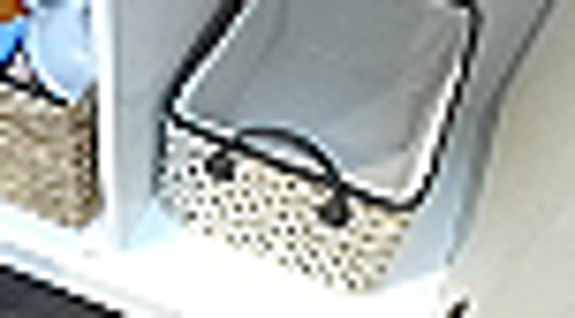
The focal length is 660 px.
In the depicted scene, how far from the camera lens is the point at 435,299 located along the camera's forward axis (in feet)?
2.721

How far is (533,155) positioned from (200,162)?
0.346 meters

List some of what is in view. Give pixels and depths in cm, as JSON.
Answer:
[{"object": "white-lined basket", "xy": [306, 109], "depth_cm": 95.9}]

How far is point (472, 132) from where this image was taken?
103.4cm

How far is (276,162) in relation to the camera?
2.285 ft

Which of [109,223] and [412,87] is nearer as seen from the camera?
[109,223]

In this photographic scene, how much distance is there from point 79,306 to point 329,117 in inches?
16.93

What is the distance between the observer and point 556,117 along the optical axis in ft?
2.119

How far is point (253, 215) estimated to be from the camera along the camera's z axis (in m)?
0.765

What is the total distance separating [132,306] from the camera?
0.810m

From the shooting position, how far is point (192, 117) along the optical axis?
70.6 cm

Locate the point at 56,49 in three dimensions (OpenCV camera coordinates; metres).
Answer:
(-0.292, -0.137, 0.841)

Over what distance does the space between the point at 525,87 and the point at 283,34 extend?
36.9cm

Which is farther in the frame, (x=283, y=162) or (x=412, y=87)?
(x=412, y=87)

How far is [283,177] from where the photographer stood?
0.706m

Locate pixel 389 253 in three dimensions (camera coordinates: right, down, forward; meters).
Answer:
(0.113, 0.106, 0.733)

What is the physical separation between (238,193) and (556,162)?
335 mm
